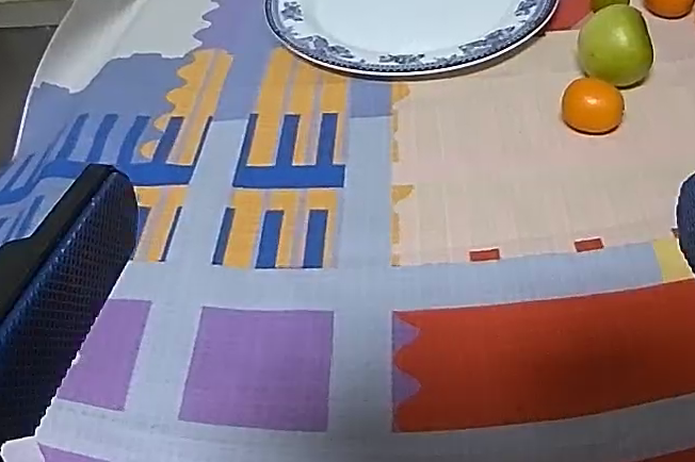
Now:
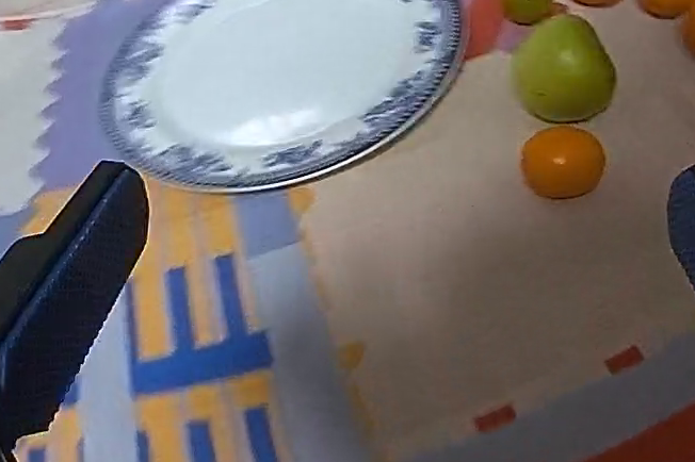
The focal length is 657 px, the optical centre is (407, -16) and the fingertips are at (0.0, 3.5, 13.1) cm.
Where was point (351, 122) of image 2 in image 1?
[451, 48]
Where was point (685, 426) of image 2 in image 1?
[617, 301]
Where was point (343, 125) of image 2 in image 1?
[445, 48]
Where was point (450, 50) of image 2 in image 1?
[539, 18]
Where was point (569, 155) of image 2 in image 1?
[598, 100]
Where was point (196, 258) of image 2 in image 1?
[311, 111]
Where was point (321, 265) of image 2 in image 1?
[399, 133]
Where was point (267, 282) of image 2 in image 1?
[356, 136]
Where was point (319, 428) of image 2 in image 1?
[360, 232]
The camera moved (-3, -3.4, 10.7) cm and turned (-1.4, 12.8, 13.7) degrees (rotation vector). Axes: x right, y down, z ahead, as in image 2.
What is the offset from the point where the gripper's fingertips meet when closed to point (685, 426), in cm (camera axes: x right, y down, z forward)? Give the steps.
Match in image 1: (617, 301)
Lens distortion: too large to triangulate
Estimated depth ≈ 16.9 cm
Right of the camera ≈ 9.4 cm
Down from the camera ≈ 14.9 cm
Offset = (right, down, depth) − fingertips = (9.4, 14.9, 16.9) − (0.0, 3.5, 13.1) = (9.4, 11.4, 3.8) cm
If I closed now, would that point be between the fingertips? no
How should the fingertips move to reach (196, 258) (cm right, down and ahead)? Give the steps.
Match in image 1: (311, 111)
Lens distortion: too large to triangulate
Estimated depth ≈ 26.6 cm
Right of the camera ≈ -9.5 cm
Down from the camera ≈ 12.3 cm
Offset = (right, down, depth) − fingertips = (-9.5, 12.3, 26.6) − (0.0, 3.5, 13.1) = (-9.5, 8.8, 13.5) cm
If I closed now, would that point be between the fingertips? no
